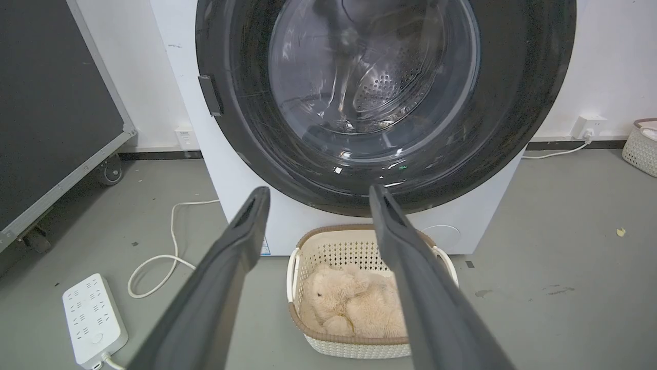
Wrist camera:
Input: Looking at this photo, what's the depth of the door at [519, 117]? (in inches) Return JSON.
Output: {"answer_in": 13.4}
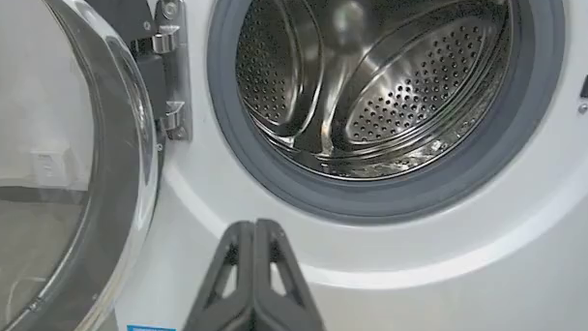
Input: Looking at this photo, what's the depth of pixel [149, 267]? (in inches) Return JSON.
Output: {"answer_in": 21.8}
